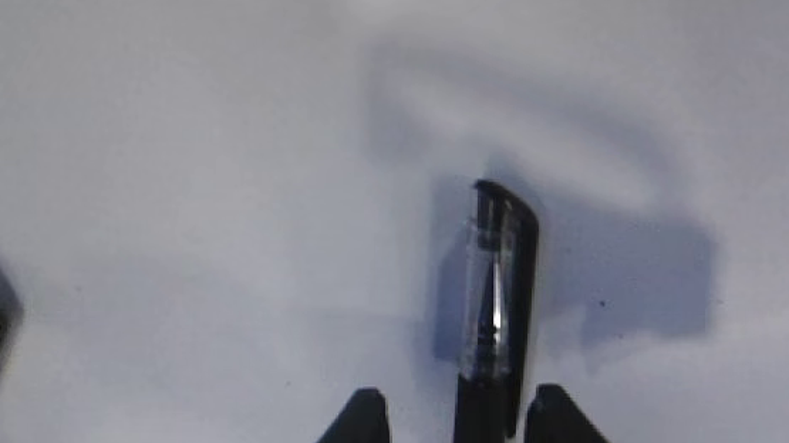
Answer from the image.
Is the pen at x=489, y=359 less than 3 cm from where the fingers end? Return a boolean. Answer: True
